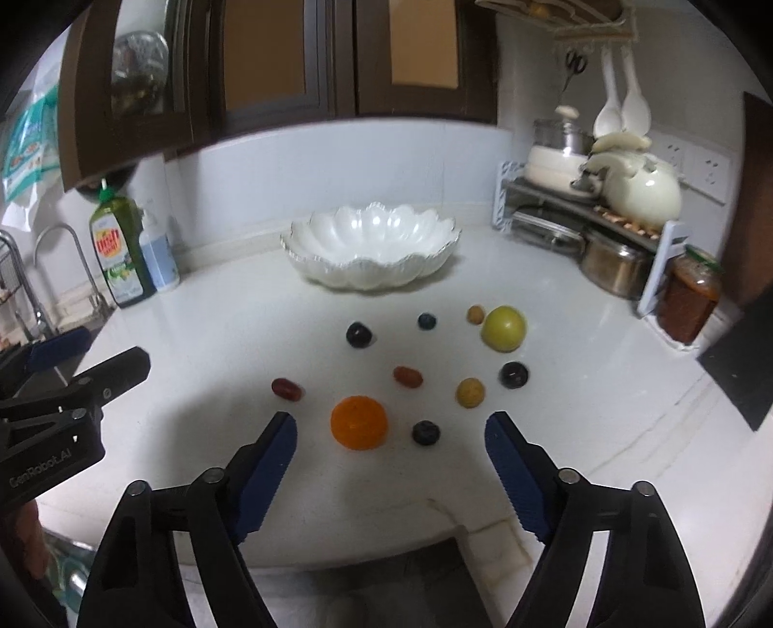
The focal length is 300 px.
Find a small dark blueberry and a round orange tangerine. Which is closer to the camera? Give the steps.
Small dark blueberry: pixel (358, 334), depth ≈ 31.7 cm
Round orange tangerine: pixel (358, 419), depth ≈ 21.5 cm
Depths: 21.5 < 31.7
Closer: round orange tangerine
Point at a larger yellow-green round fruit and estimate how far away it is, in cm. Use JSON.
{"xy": [503, 332], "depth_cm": 29.4}
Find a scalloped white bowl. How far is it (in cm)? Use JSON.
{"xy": [374, 247], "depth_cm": 53.7}
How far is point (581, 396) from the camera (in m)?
0.257
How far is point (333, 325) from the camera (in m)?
0.362
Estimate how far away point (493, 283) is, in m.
0.440
